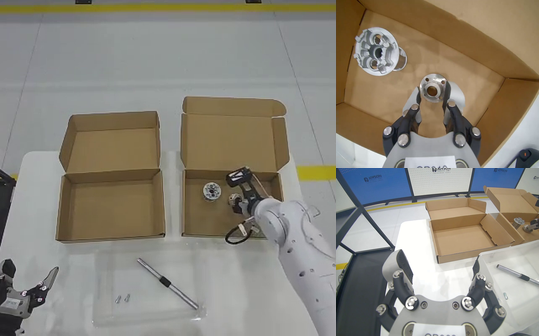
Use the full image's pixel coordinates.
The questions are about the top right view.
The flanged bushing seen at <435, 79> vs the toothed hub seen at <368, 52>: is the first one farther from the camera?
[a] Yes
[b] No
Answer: [a] Yes
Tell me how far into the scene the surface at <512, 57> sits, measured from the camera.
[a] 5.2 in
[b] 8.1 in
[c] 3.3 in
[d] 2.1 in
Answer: [c] 3.3 in
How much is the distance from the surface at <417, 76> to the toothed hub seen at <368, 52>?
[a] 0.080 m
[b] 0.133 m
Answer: [a] 0.080 m
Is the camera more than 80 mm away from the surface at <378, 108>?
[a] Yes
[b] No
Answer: [a] Yes
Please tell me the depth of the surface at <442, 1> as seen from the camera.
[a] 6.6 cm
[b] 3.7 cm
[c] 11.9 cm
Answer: [a] 6.6 cm
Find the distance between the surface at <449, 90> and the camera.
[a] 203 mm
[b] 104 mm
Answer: [b] 104 mm
